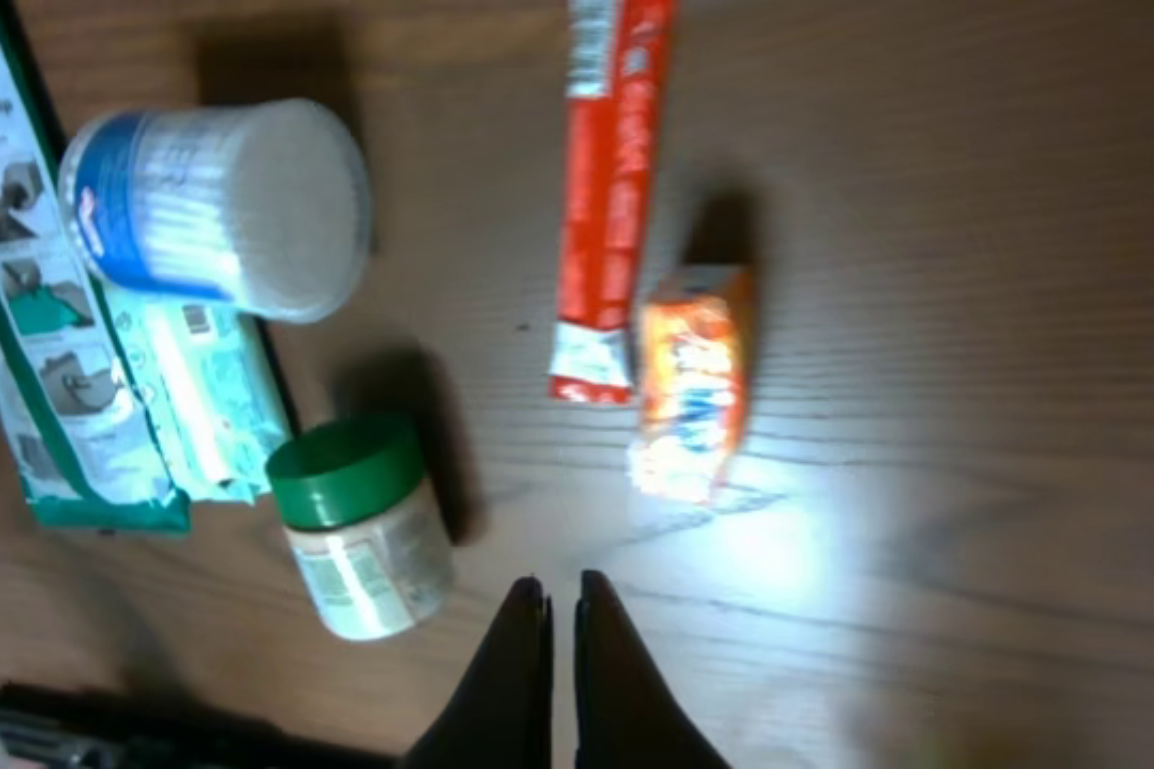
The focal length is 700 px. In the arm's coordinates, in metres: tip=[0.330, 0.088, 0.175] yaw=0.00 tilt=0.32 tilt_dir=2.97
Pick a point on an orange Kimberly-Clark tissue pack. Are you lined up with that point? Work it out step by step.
Orange Kimberly-Clark tissue pack: at (695, 317)
Where the gripper would land: (688, 340)
Offset right in the image ≈ 0.002 m
Offset up in the image ≈ 0.007 m
Image right, in the arm's axes = (cos(yaw), sin(yaw)) = (cos(0.00), sin(0.00)) = (1.000, 0.000)
Image up, in the arm's axes = (-sin(yaw), cos(yaw)) = (0.000, 1.000)
Move = offset right × image right + offset up × image up = 0.002 × (1.000, 0.000) + 0.007 × (0.000, 1.000) = (0.002, 0.007) m
New position = tip + move = (0.330, 0.088) + (0.002, 0.007) = (0.332, 0.095) m
Length of the move = √(0.002² + 0.007²) = 0.007 m
Lined up (within 0.02 m)? 0.007 < 0.02, so yes
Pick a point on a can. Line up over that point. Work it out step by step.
Can: at (216, 206)
Where the gripper would land: (688, 340)
Offset right in the image ≈ -0.152 m
Offset up in the image ≈ 0.037 m
Image right, in the arm's axes = (cos(yaw), sin(yaw)) = (cos(0.00), sin(0.00)) = (1.000, 0.000)
Image up, in the arm's axes = (-sin(yaw), cos(yaw)) = (0.000, 1.000)
Move = offset right × image right + offset up × image up = -0.152 × (1.000, 0.000) + 0.037 × (0.000, 1.000) = (-0.152, 0.037) m
New position = tip + move = (0.330, 0.088) + (-0.152, 0.037) = (0.178, 0.125) m
Length of the move = √((-0.152)² + 0.037²) = 0.156 m
Lined up already (within 0.02 m)? 0.156 ≥ 0.02, so no
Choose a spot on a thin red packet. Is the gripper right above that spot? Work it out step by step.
Thin red packet: at (601, 124)
Where the gripper would land: (688, 340)
Offset right in the image ≈ -0.040 m
Offset up in the image ≈ 0.062 m
Image right, in the arm's axes = (cos(yaw), sin(yaw)) = (cos(0.00), sin(0.00)) = (1.000, 0.000)
Image up, in the arm's axes = (-sin(yaw), cos(yaw)) = (0.000, 1.000)
Move = offset right × image right + offset up × image up = -0.040 × (1.000, 0.000) + 0.062 × (0.000, 1.000) = (-0.040, 0.062) m
New position = tip + move = (0.330, 0.088) + (-0.040, 0.062) = (0.290, 0.150) m
Length of the move = √((-0.040)² + 0.062²) = 0.074 m
Lined up (within 0.02 m)? 0.074 ≥ 0.02, so no
